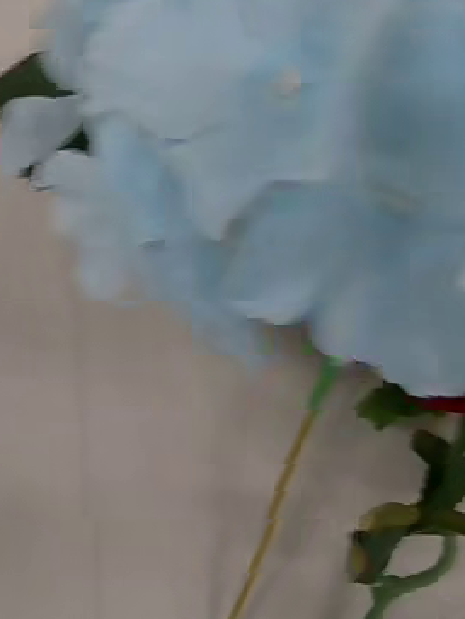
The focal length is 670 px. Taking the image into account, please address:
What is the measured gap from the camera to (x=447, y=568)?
0.222 m

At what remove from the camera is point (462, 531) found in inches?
8.35

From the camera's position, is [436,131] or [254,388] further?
[254,388]

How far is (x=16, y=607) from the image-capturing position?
0.890 ft

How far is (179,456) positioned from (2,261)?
97 millimetres

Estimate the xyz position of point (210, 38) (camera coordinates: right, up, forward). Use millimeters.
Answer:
(-4, 42, 104)

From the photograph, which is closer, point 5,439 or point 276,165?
point 276,165

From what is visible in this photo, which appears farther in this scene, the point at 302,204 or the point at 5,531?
the point at 5,531

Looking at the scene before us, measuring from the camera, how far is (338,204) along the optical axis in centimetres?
10.0

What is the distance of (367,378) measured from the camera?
0.230 metres

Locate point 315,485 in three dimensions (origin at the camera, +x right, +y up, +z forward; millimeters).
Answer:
(29, -62, 241)

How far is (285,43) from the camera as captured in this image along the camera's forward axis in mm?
99

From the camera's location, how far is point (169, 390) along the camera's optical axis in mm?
240

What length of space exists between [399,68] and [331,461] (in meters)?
0.170

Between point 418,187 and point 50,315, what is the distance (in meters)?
0.172

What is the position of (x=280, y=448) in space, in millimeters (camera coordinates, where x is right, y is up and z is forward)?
(16, -49, 240)

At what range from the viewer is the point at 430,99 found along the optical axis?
3.64 inches

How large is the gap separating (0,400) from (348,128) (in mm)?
197

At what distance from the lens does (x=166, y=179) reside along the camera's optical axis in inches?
4.46

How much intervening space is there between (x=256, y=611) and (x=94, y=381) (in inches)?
4.20
